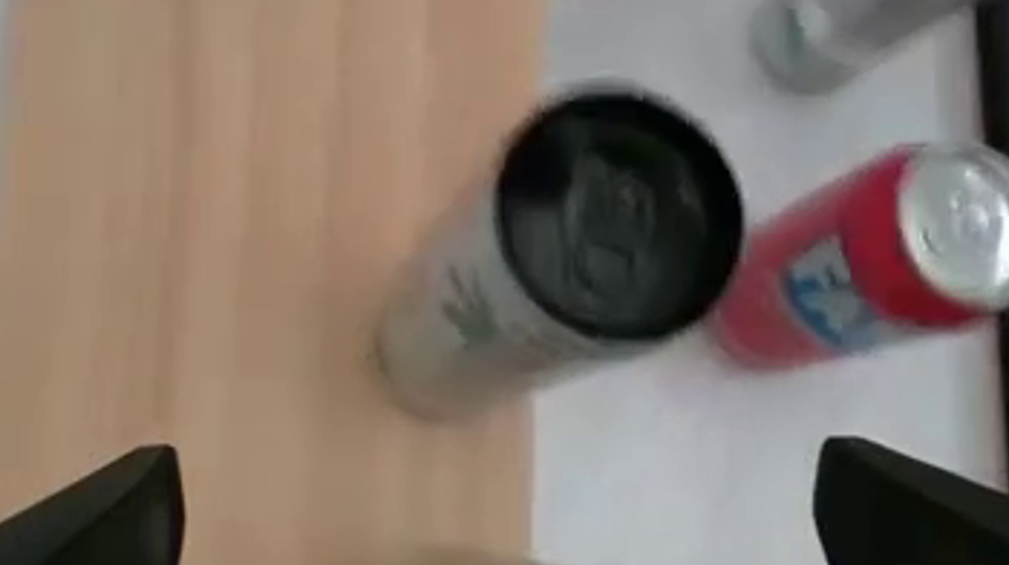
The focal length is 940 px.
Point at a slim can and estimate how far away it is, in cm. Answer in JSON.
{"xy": [903, 255], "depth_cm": 29.9}
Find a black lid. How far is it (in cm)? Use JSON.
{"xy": [621, 214], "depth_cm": 19.0}
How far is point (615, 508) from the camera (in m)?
0.390
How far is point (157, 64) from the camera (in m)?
0.333
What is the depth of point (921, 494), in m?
0.092
